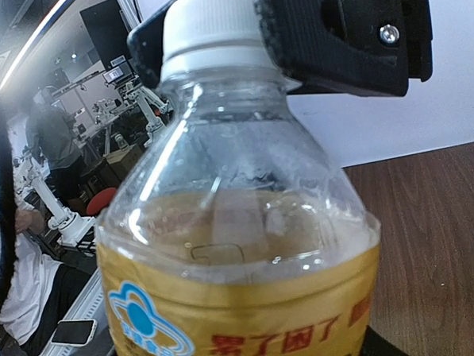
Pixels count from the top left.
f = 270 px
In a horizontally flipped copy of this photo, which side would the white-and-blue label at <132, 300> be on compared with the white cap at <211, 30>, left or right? Right.
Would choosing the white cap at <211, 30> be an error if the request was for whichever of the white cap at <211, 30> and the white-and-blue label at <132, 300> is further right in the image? No.
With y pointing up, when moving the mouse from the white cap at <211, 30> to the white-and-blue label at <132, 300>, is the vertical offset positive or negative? Negative.
